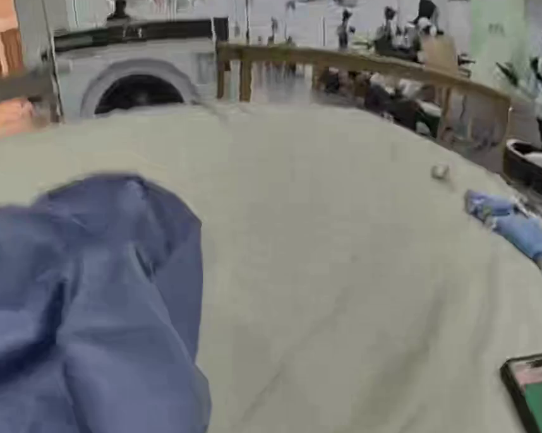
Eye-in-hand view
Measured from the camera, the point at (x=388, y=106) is one hundred sixty-four inches away.
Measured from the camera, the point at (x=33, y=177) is sixteen inches away.
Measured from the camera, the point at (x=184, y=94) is fifty-two inches away.
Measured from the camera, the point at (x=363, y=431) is six inches away.
